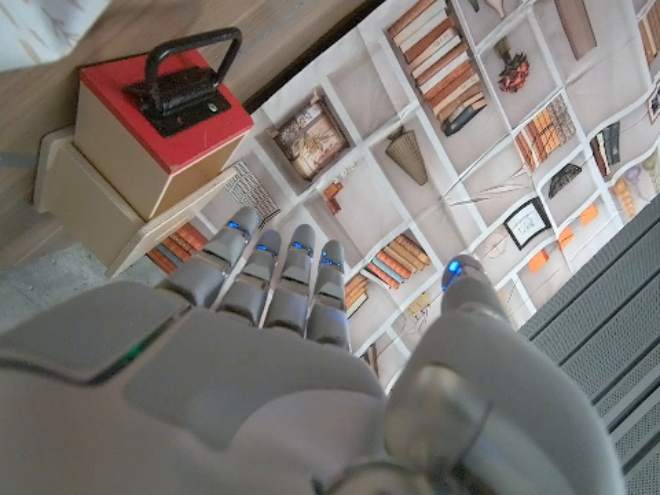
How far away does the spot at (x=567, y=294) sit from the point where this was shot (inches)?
The distance between the lens and the spot at (x=567, y=294) is 60.6 inches.
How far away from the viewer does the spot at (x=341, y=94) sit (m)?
The estimated depth of the spot at (x=341, y=94) from the camera is 0.660 meters.
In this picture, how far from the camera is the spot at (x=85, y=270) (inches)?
The z-distance from the camera to the spot at (x=85, y=270) is 25.2 inches.
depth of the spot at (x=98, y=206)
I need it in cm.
From the lens, the spot at (x=98, y=206) is about 31.9 centimeters away.
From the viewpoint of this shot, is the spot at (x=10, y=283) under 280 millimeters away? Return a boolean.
False
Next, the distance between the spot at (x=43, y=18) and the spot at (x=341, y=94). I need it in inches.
Measured in 3D, the distance from the spot at (x=43, y=18) to the spot at (x=341, y=94) is 23.6 inches.
